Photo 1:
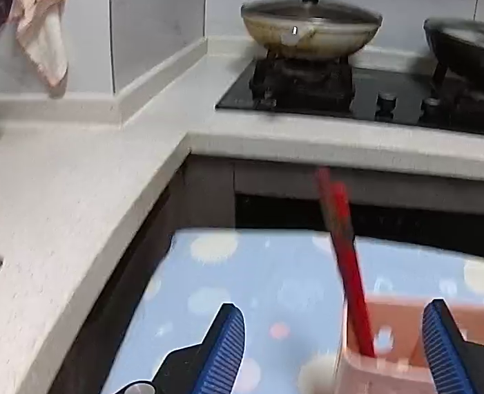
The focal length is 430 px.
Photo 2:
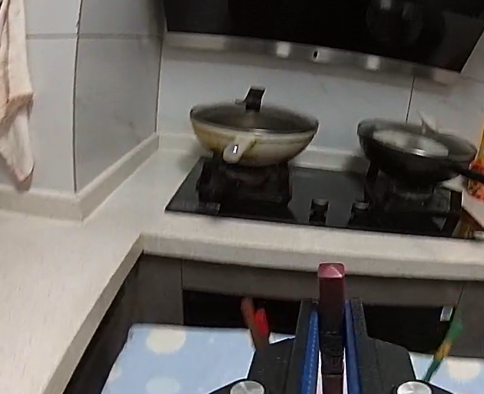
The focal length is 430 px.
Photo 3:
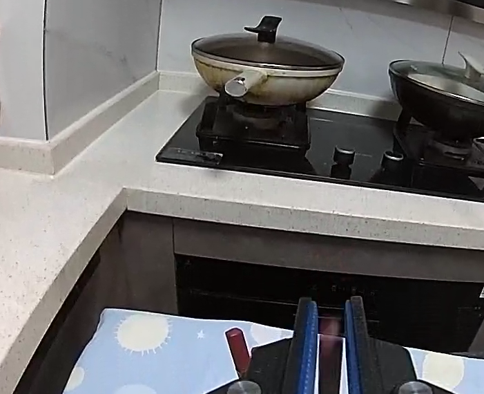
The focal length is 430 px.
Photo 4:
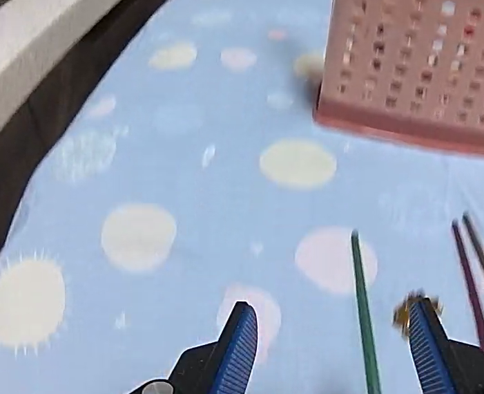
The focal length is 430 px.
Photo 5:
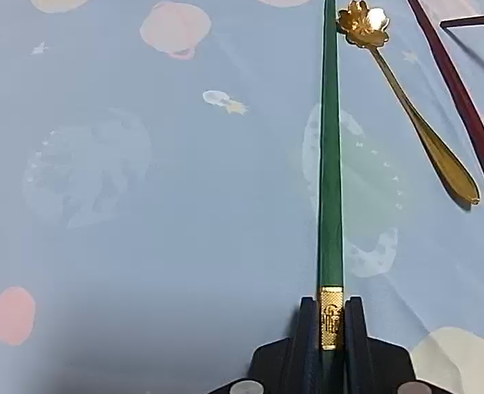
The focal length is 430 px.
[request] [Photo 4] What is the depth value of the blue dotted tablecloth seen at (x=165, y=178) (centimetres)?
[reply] 29.1
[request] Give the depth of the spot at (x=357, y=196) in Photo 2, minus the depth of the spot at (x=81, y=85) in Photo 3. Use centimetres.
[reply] 35.9
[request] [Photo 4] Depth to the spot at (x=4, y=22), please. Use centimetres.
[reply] 35.8
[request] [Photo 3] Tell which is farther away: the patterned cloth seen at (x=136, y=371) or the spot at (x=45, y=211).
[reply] spot at (x=45, y=211)
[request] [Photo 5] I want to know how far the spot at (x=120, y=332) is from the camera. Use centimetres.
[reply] 12.3
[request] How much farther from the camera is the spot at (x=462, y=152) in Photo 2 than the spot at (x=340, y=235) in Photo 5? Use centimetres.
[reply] 81.0
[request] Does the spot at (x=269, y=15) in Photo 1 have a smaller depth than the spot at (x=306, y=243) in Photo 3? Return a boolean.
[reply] False
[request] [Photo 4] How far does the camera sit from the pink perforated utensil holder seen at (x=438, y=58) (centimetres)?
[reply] 26.0
